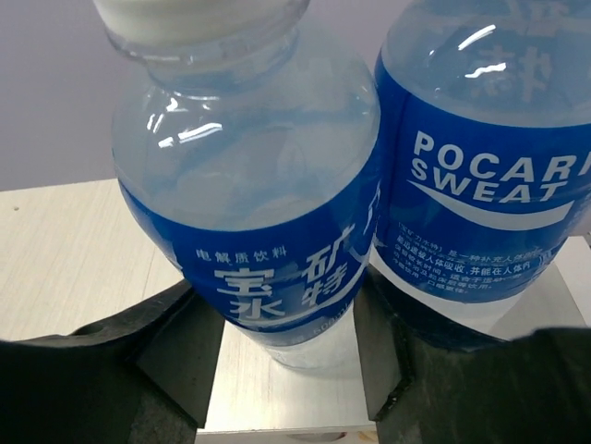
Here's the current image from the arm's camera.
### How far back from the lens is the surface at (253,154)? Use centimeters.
Approximately 6.3 centimeters.

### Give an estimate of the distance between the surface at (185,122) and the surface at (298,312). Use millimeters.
Roughly 52 millimeters in a straight line.

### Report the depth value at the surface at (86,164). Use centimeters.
Estimated at 47.6 centimeters.

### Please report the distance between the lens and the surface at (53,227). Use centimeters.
Approximately 27.8 centimeters.

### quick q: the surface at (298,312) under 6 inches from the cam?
Yes

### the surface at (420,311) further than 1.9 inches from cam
Yes

